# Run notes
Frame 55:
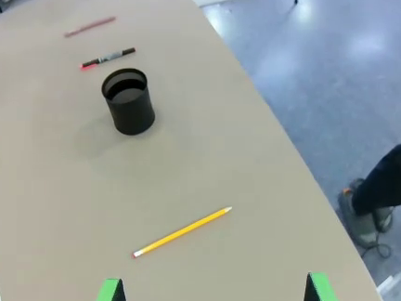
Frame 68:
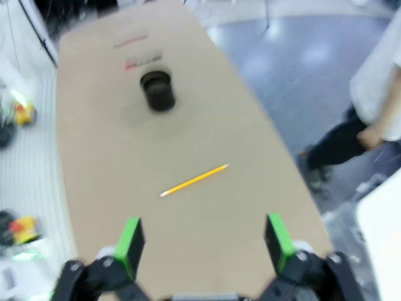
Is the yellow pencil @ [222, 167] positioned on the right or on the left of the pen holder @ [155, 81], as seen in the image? Right.
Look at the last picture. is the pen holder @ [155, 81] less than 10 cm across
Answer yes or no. Yes.
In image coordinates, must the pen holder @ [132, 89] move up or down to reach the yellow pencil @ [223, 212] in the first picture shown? Down.
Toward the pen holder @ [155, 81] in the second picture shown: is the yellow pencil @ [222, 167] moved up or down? Up.
